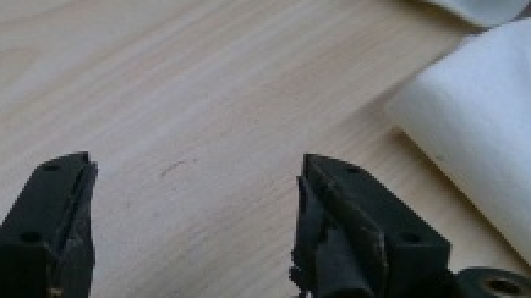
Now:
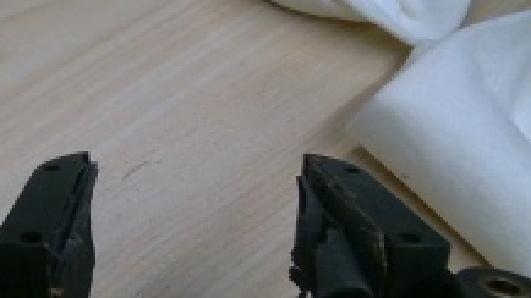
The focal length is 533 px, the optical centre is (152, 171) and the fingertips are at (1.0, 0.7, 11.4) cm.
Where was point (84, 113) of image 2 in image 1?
[123, 108]
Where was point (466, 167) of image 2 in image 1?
[501, 151]
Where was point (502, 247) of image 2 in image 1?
out of view
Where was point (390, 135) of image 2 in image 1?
[428, 116]
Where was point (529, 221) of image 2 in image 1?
out of view
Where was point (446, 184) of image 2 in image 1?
[480, 167]
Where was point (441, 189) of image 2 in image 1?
[474, 172]
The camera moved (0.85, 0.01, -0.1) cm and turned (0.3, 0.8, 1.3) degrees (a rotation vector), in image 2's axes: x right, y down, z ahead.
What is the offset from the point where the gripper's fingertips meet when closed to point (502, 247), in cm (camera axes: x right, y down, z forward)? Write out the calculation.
Same point in image 1: out of view, so can't triangulate
Estimated depth: about 14.0 cm
Right of the camera = (x - centre x) * depth / focal length = (502 - 152) * 14.0 / 533 = 9.2 cm
Down from the camera = (y - centre y) * depth / focal length = (247 - 171) * 14.0 / 533 = 2.0 cm
From the fingertips = (right, down, depth) - fingertips = (9.2, 2.0, 14.0) - (1.0, 0.7, 11.4) = (8.2, 1.3, 2.6) cm
Would closing now pinch that exact spot? no
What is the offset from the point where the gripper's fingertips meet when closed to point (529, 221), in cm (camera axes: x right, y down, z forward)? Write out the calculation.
Same point in image 1: out of view, so can't triangulate
Estimated depth: about 13.7 cm
Right of the camera = (x - centre x) * depth / focal length = (529 - 152) * 13.7 / 533 = 9.7 cm
Down from the camera = (y - centre y) * depth / focal length = (221 - 171) * 13.7 / 533 = 1.3 cm
From the fingertips = (right, down, depth) - fingertips = (9.7, 1.3, 13.7) - (1.0, 0.7, 11.4) = (8.7, 0.6, 2.3) cm
Would closing now pinch that exact spot? no
